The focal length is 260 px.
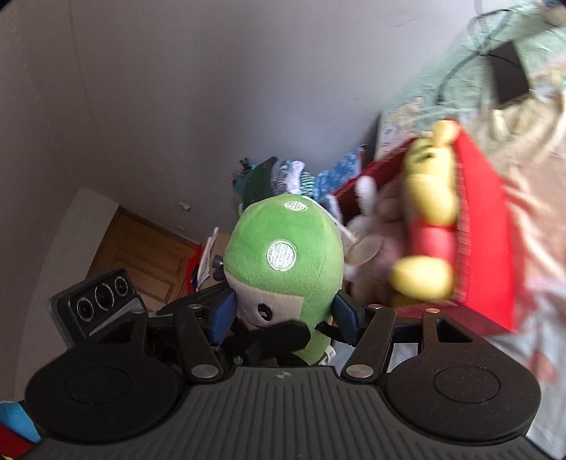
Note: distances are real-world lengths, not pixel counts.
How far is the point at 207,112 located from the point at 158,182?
45.45 inches

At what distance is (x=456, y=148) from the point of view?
0.197m

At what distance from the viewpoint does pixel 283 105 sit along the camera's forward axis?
843 mm

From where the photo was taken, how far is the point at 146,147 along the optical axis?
4.785 ft

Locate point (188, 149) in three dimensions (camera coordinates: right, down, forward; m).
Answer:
(-0.526, -0.440, 1.343)

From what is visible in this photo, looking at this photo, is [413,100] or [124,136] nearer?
[413,100]

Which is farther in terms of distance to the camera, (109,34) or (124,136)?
(124,136)

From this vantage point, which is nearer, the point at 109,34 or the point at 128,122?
the point at 109,34

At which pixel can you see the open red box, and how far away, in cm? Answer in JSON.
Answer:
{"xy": [485, 226], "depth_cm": 17.1}

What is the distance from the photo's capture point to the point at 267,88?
789 millimetres

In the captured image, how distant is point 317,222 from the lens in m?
0.135

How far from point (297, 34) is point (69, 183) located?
257.8 cm

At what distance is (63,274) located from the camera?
2060 mm

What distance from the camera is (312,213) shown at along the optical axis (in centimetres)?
13.8

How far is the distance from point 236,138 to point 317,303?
3.634ft

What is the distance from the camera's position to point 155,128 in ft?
4.034

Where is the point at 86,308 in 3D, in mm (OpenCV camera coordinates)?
(-148, 60, 151)

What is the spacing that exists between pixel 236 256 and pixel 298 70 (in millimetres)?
731
